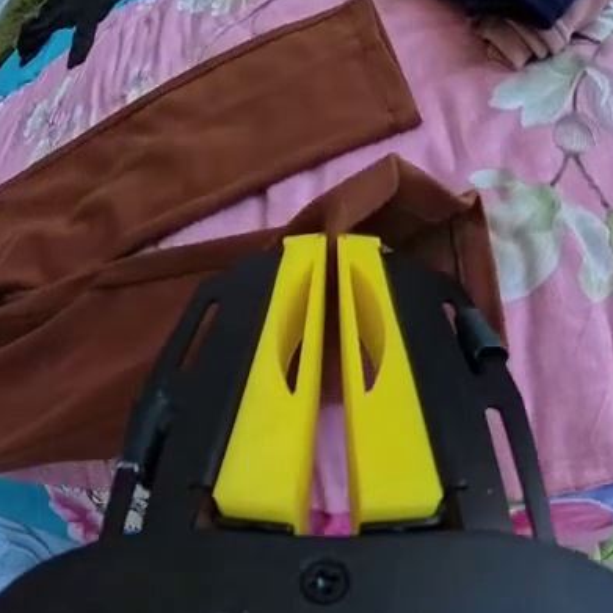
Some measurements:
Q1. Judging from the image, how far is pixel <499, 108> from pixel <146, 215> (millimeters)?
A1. ~378 mm

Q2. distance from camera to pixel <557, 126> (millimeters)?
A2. ~303 mm

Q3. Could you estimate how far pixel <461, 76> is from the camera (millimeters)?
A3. ~364 mm

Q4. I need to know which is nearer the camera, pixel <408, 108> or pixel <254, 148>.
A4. pixel <408, 108>

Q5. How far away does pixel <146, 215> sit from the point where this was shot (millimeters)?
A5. ~463 mm

